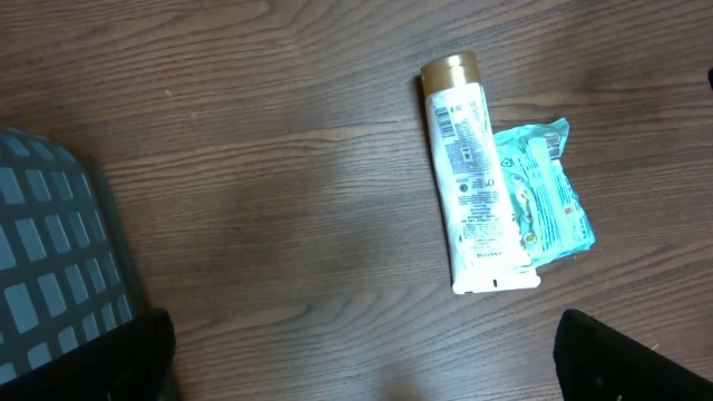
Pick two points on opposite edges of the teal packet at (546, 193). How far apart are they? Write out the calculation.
True span ~ 12.3 cm
Edge pixels: (530, 125), (562, 257)
Apparent span = sqrt((562 - 530)**2 + (257 - 125)**2) = 136 px
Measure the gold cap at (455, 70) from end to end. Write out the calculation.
True span ~ 4.6 cm
Edge pixels: (423, 81), (477, 64)
Apparent span = sqrt((477 - 423)**2 + (81 - 64)**2) = 57 px
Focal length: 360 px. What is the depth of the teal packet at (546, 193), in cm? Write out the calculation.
Depth = focal length * true span / apparent span = 360 * 12.3 / 136 = 32.6 cm
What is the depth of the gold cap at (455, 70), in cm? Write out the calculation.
Depth = focal length * true span / apparent span = 360 * 4.6 / 57 = 29.1 cm
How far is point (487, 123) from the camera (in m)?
0.30
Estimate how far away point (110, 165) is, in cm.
33.4
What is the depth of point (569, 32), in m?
0.34
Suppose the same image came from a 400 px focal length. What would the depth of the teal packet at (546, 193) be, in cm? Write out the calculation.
Depth = focal length * true span / apparent span = 400 * 12.3 / 136 = 36.2 cm
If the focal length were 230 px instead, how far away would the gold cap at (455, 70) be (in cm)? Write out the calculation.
Depth = focal length * true span / apparent span = 230 * 4.6 / 57 = 18.6 cm
